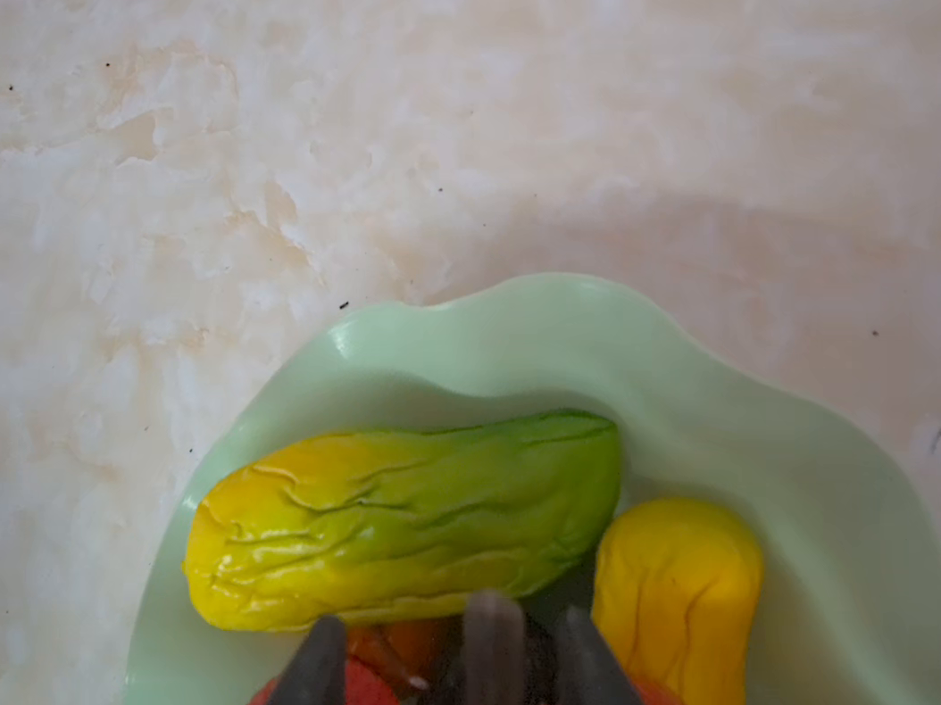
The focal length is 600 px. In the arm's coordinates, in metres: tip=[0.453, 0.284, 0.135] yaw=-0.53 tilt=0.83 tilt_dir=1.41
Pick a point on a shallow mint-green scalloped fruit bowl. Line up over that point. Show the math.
Shallow mint-green scalloped fruit bowl: pixel (454, 361)
Spot straight below the gripper: (544, 580)
Offset right in the picture ≈ -0.025 m
Offset up in the picture ≈ 0.058 m
Picture right, in the arm's axes = (cos(yaw), sin(yaw)) = (cos(-0.53), sin(-0.53)) = (0.863, -0.506)
Picture up, in the arm's axes = (-sin(yaw), cos(yaw)) = (0.506, 0.863)
Move = offset right × picture right + offset up × picture up = -0.025 × (0.863, -0.506) + 0.058 × (0.506, 0.863) = (0.008, 0.063) m
Goal = tip + move = (0.453, 0.284) + (0.008, 0.063) = (0.461, 0.347) m
Distance to move = √(0.008² + 0.063²) = 0.064 m
Lined up before the move (within 0.02 m)? 0.064 ≥ 0.02, so no
